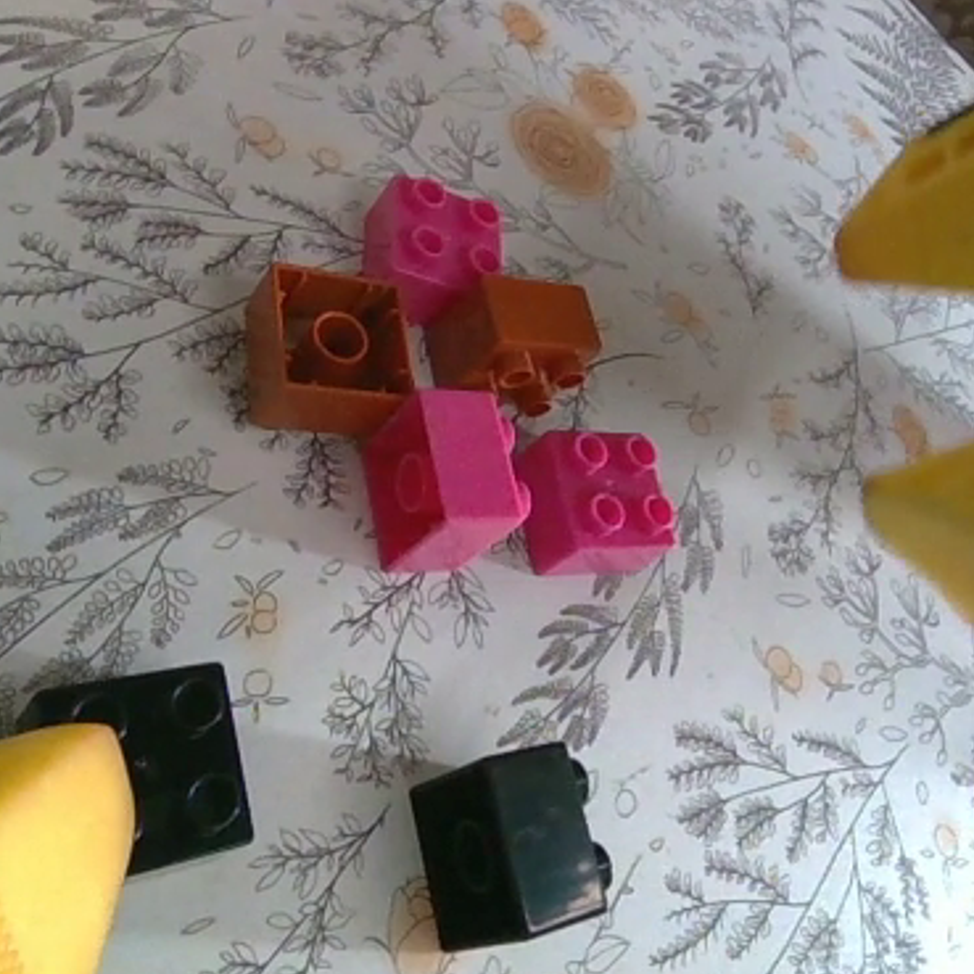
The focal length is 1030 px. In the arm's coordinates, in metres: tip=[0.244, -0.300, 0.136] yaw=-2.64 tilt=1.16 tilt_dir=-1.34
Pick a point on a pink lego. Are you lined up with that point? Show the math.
Pink lego: at (605, 516)
Spot straight below the gripper: (196, 942)
Error right in the image ≈ 0.075 m
Error up in the image ≈ 0.093 m
Image right, in the arm's axes = (cos(yaw), sin(yaw)) = (cos(-2.64), sin(-2.64)) = (-0.877, -0.481)
Image up, in the arm's axes = (-sin(yaw), cos(yaw)) = (0.481, -0.877)
Move = error right × image right + error up × image up = 0.075 × (-0.877, -0.481) + 0.093 × (0.481, -0.877) = (-0.021, -0.118) m
Target = tip + move = (0.244, -0.300) + (-0.021, -0.118) = (0.223, -0.418) m
Length of the move = √((-0.021)² + (-0.118)²) = 0.120 m
Lined up (within 0.02 m)? 0.120 ≥ 0.02, so no
